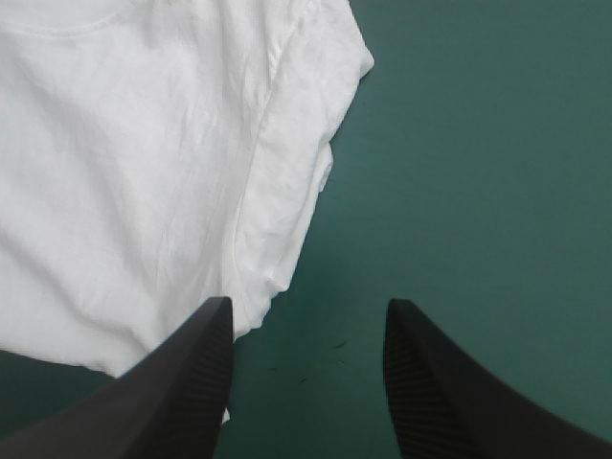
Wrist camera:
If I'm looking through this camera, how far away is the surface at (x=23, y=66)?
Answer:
~29.2 cm.
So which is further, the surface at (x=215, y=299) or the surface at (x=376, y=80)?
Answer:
The surface at (x=376, y=80).
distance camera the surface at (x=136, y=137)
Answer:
~29.3 cm.
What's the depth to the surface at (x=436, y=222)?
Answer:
~30.6 cm.
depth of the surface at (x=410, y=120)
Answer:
~30.6 cm.
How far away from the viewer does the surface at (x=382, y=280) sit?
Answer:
~30.4 cm.
